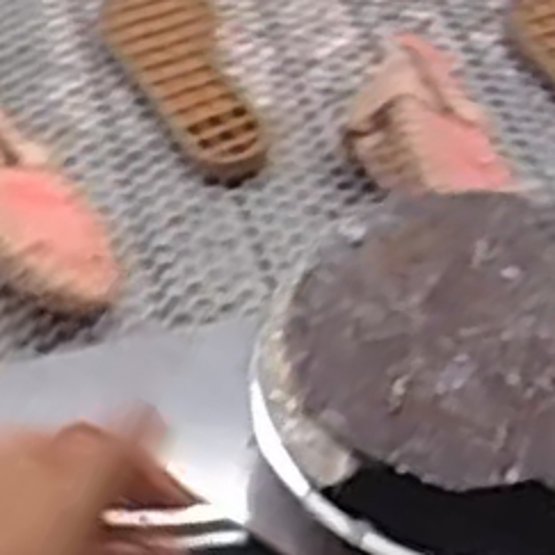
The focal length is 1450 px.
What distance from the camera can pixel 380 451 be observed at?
0.675 metres

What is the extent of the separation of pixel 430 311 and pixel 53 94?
0.364 metres

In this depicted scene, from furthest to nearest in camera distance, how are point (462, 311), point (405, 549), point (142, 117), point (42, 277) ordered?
point (142, 117), point (42, 277), point (462, 311), point (405, 549)

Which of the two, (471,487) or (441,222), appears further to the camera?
(441,222)

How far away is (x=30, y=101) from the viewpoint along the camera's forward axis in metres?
0.963

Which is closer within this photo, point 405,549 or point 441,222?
point 405,549

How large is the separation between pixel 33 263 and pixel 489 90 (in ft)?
1.147

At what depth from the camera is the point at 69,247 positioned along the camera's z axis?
823 millimetres

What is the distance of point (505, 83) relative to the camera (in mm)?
981

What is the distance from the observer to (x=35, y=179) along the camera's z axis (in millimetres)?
861

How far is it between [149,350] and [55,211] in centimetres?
10.5

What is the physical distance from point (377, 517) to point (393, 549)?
0.017 m

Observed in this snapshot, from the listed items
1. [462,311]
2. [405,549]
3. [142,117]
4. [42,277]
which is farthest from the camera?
[142,117]

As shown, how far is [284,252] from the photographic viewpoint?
34.62 inches

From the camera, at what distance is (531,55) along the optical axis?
1.000 metres

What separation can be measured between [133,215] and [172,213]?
2.4 cm

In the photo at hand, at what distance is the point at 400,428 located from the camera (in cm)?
68.0

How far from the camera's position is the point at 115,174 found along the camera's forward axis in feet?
3.041

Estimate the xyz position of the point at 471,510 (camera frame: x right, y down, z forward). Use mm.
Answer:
(88, 105, 658)

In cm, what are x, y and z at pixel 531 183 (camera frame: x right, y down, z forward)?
(16.0, -5.9, 91.8)

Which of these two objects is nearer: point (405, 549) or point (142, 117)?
point (405, 549)

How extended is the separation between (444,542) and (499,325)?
0.125m

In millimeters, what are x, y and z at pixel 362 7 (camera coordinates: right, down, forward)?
(61, -196, 1051)
